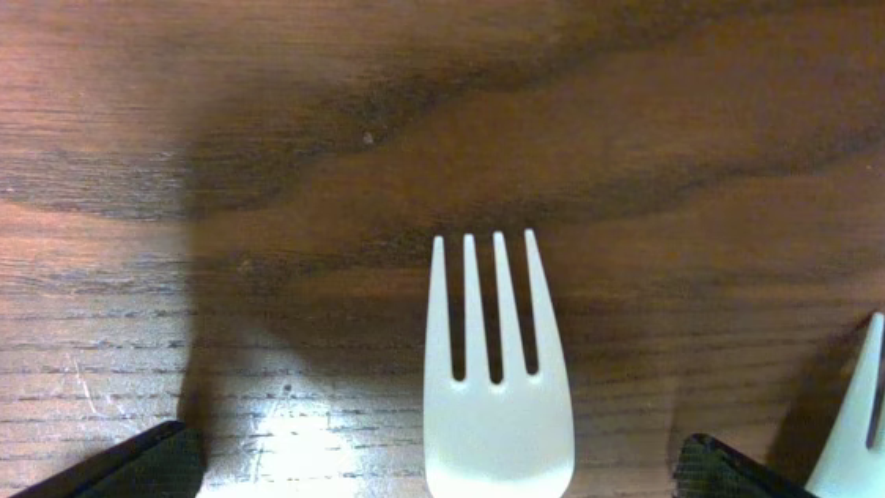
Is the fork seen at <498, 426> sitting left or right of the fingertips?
right
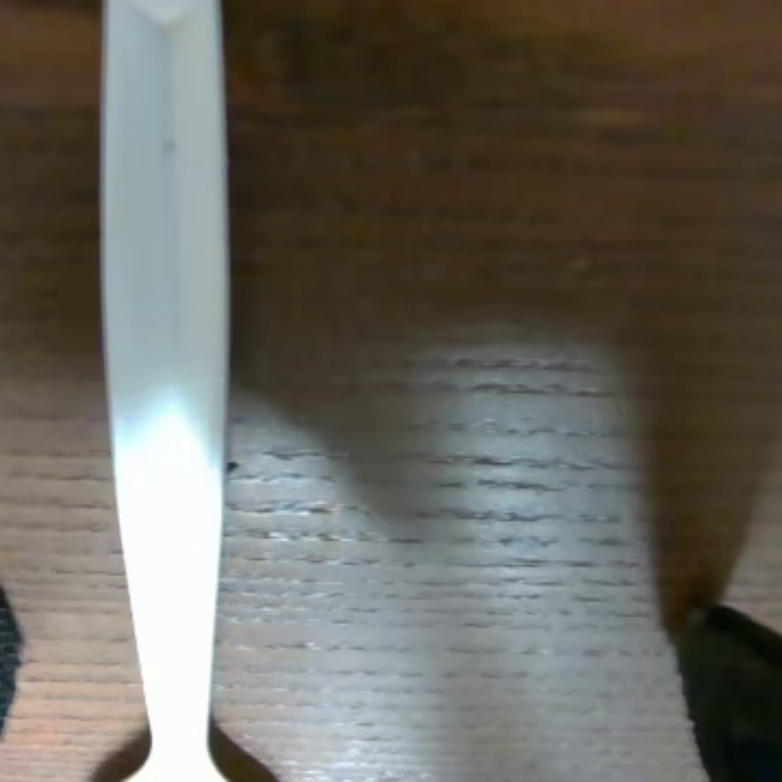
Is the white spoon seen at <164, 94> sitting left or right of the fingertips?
left
